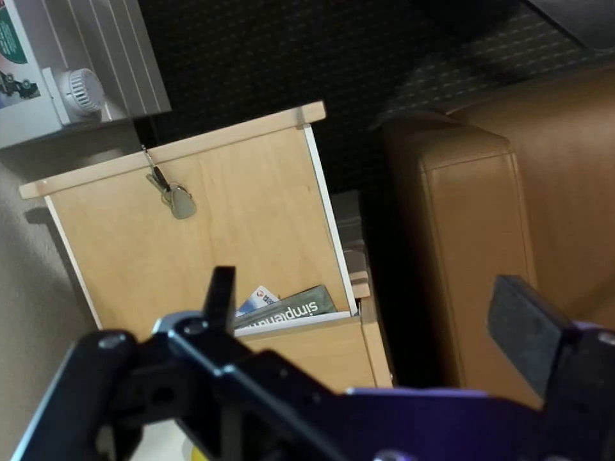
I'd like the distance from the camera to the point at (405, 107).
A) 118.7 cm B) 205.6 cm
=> A
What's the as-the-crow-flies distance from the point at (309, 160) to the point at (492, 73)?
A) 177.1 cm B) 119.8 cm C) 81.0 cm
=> C
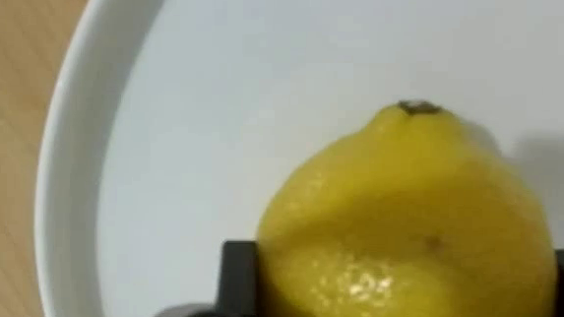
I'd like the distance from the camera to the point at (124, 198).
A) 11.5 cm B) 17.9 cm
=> B
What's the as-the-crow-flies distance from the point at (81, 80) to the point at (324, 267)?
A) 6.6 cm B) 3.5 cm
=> A
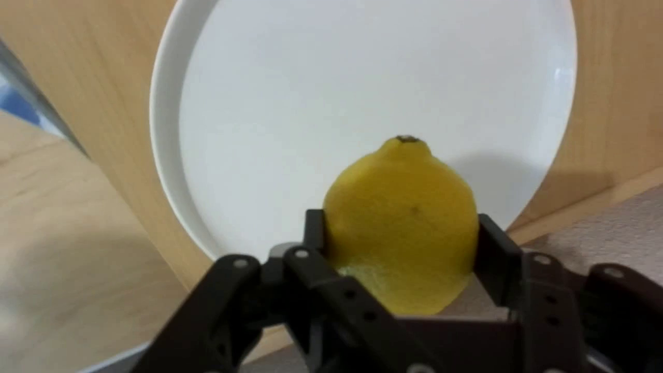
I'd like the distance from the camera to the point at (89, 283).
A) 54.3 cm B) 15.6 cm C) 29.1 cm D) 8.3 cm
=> C
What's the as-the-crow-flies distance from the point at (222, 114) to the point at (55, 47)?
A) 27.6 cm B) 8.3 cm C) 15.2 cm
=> B
